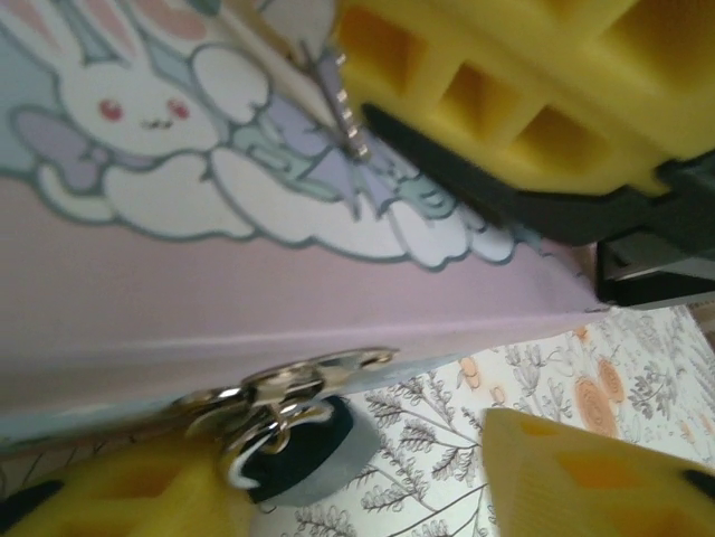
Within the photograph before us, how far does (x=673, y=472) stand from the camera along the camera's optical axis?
6.4 centimetres

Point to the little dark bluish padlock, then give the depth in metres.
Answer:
(303, 457), 0.083 metres

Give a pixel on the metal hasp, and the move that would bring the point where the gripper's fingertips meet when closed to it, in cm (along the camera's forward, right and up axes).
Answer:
[285,388], offset (-3.4, -1.2, 1.8)

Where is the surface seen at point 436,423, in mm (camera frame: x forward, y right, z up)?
(154, 27, -55)

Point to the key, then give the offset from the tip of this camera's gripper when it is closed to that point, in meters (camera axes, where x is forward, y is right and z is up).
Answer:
[342,103], offset (-0.038, -0.004, 0.055)

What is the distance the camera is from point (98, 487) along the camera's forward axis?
0.06 m

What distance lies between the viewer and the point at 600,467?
6.8 cm

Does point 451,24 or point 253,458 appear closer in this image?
point 451,24

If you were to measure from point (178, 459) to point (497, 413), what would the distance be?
6.0cm

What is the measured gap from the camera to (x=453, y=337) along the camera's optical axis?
0.205 ft

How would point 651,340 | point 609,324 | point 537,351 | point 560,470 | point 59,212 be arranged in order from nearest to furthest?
point 59,212 → point 560,470 → point 537,351 → point 609,324 → point 651,340

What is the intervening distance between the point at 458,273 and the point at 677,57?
3.4 centimetres

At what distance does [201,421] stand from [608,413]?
0.806 ft

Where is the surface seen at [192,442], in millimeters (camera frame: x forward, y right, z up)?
(76, -30, -31)

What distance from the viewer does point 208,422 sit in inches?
2.97

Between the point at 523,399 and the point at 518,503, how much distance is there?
14.4 cm

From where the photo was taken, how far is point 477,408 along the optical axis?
17.2cm

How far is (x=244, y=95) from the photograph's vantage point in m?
0.05

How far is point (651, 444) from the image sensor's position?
265 mm

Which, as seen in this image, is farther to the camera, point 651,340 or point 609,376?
point 651,340
